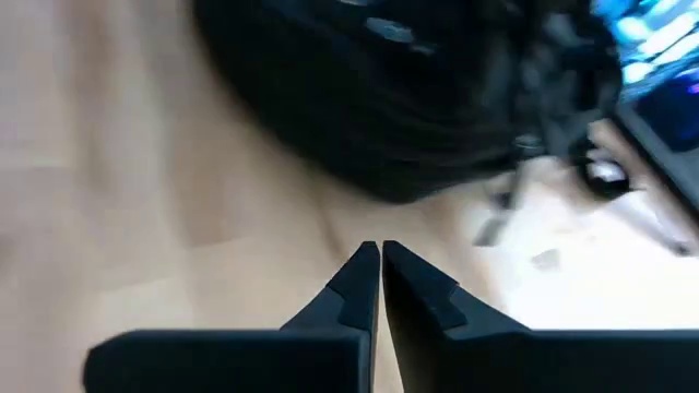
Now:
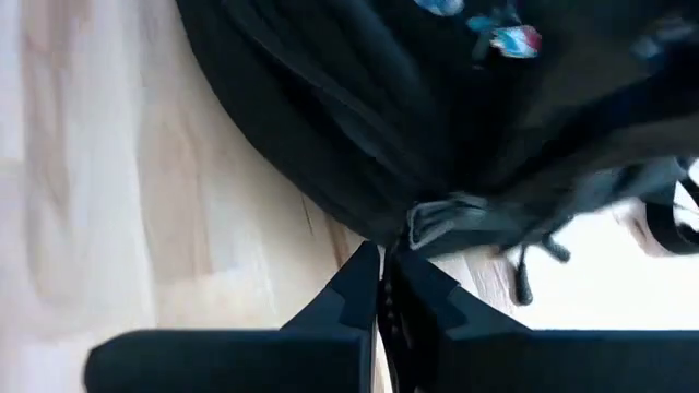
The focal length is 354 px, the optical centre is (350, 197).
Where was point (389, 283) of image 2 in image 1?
on the gripper
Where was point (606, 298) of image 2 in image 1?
[539, 252]
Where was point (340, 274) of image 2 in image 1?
on the gripper
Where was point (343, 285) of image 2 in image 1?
on the gripper
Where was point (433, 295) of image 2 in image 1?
on the gripper
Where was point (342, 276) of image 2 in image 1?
on the gripper
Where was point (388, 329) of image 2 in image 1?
on the gripper
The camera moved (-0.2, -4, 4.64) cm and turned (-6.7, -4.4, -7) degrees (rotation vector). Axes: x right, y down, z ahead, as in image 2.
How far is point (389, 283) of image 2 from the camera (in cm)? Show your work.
Match in image 1: it moves with the camera, so can't triangulate
Depth ≈ 8.9 cm
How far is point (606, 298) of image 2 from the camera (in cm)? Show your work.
Match in image 1: (539, 252)
Lens distortion: small
With the camera's turn undone = (539, 252) rotated by (6.7, 4.4, 7) degrees = (566, 237)
Parallax in y = 237 - 298 = -61 px
Pixels from centre = 237 - 197 = 40 px
Depth = (focal length · move down - pixels from centre · move ahead) / parallax = (354 · (-4) - 40 · 4.64) / (-61) = (-1416 - 185.6) / (-61) = -1601.6 / (-61) = 26.3 cm
